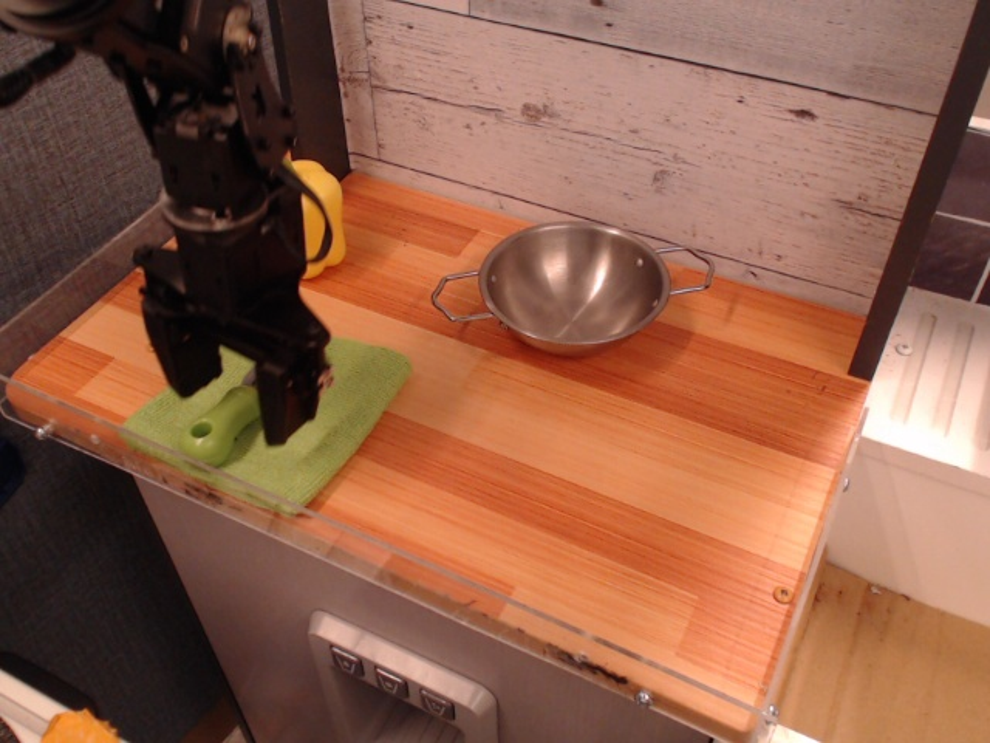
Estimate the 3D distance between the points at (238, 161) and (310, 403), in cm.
11.8
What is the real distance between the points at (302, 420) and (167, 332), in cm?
6.9
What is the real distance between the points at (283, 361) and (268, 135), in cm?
8.9
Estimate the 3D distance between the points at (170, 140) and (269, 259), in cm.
6.5
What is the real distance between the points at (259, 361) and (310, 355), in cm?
3.1
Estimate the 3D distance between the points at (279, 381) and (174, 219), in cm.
7.5
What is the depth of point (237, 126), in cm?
33.8
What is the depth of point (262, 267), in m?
0.381
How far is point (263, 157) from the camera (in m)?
0.347
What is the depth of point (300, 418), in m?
0.420
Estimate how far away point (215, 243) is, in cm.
35.7
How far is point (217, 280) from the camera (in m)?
0.370
